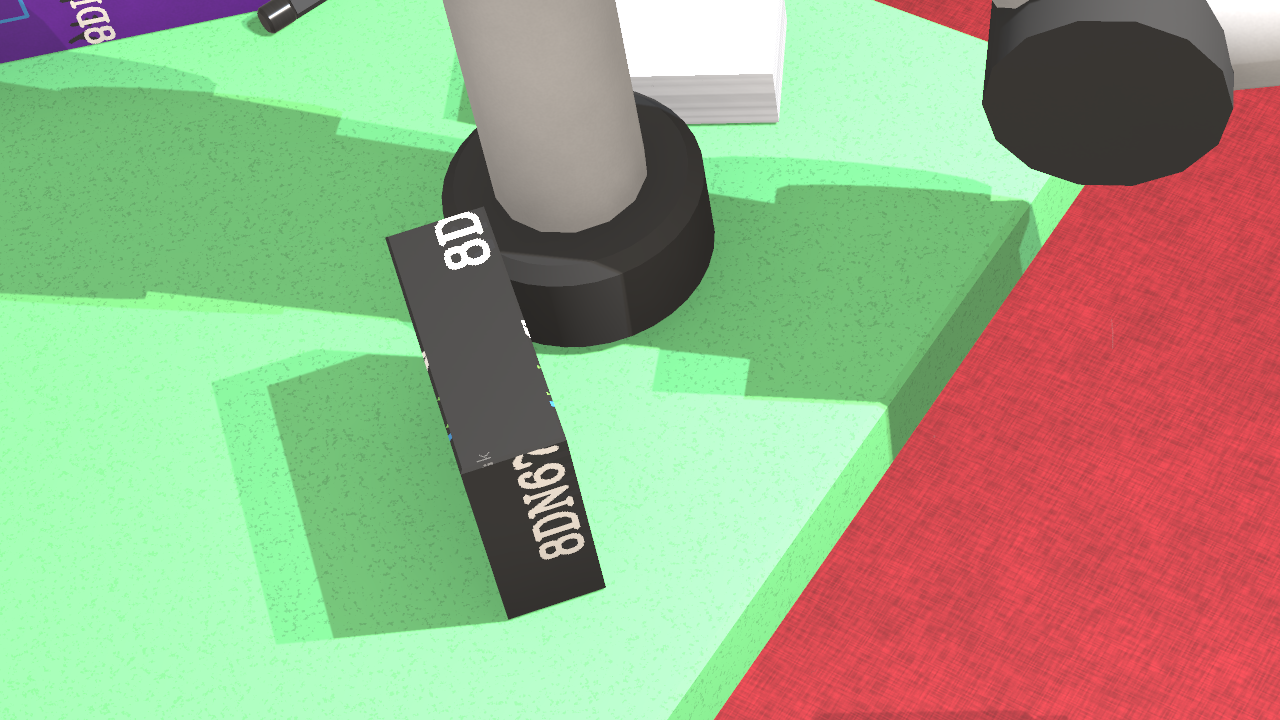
**Question:** I need the width of the box at x=497, y=412. (Unit: cm) Just the number.
**Answer:** 2.6

**Question:** Estimate the distance between the camera and the box at x=497, y=412. (Unit: cm) Just the number.
**Answer:** 61.5

**Question:** What size is the box at x=497, y=412 along its longest edge, in cm? Just the number.
**Answer:** 10.3

